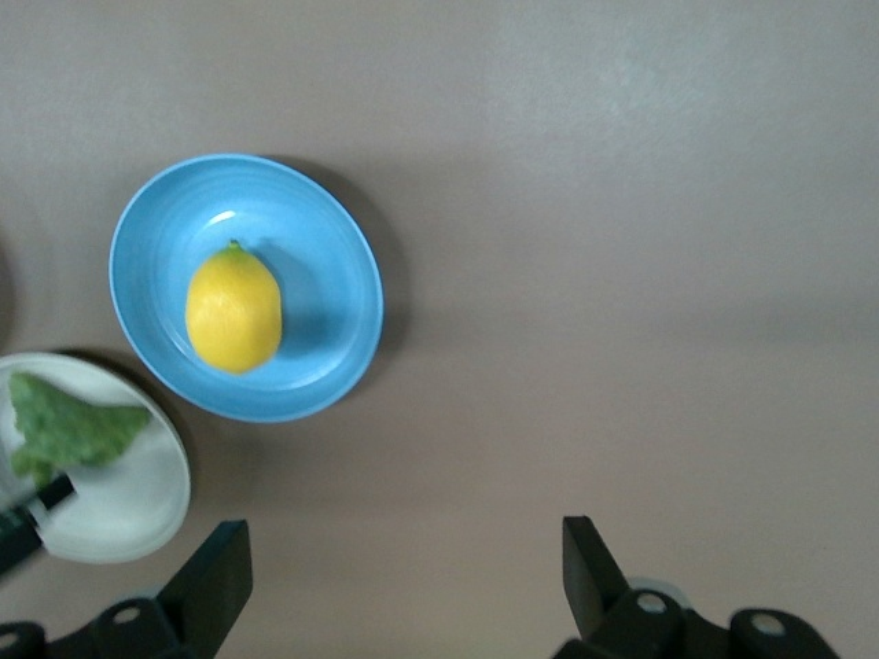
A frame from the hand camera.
If I drag the lemon at x=234, y=295 straight toward the wrinkled green lettuce leaf at x=69, y=431, which way does it move in the image, left or right? Format: JSON
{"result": "left"}
Suppose the wrinkled green lettuce leaf at x=69, y=431 stays put and the lemon at x=234, y=295 is blown away from it. Would the lemon at x=234, y=295 drift to the right in the photo? Format: JSON
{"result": "yes"}
Rotating the image by a full turn, which half holds the blue plate at x=206, y=202, left or right? Format: JSON
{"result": "left"}
In a largest-first ranking, would it be wrong to place the lemon at x=234, y=295 behind the blue plate at x=206, y=202? Format: JSON
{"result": "no"}
If your eyes travel down the frame, which of the wrinkled green lettuce leaf at x=69, y=431 or the lemon at x=234, y=295 is the final one they meet? Format: JSON
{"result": "the wrinkled green lettuce leaf"}
